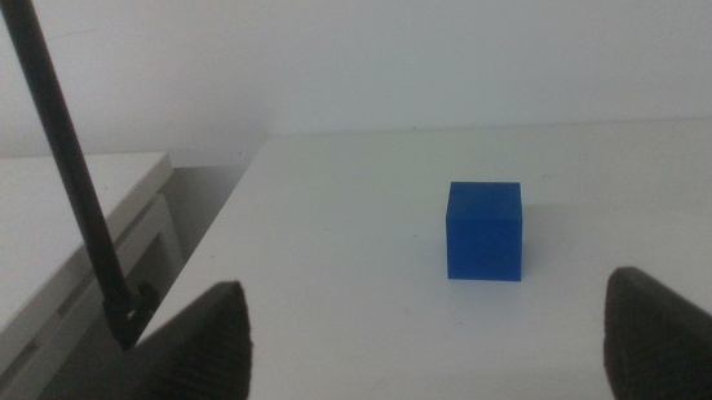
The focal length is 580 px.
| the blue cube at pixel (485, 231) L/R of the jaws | Right. |
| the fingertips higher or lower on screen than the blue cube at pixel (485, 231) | Lower. |
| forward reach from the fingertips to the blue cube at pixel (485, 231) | 249 mm. |
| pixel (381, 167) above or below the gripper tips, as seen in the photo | Above. |
